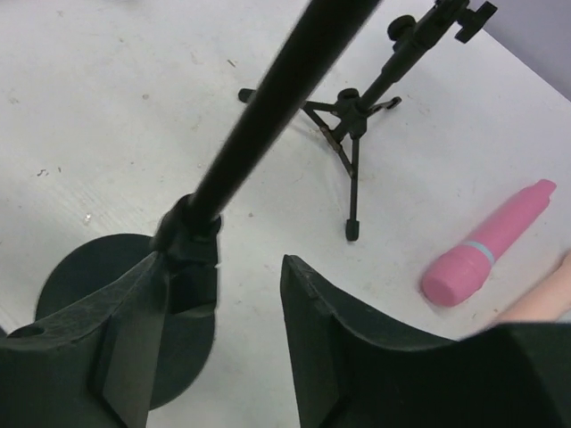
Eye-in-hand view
> gripper pushed 0.5 m where it points... still short of the stand at (414,36)?
no
> How far would my fingertips travel in a straight line to get to the glossy pink plastic microphone at (456,274)?
0.310 m
> Is the target, the stand at (414,36), left or right of where the fingers are?
right
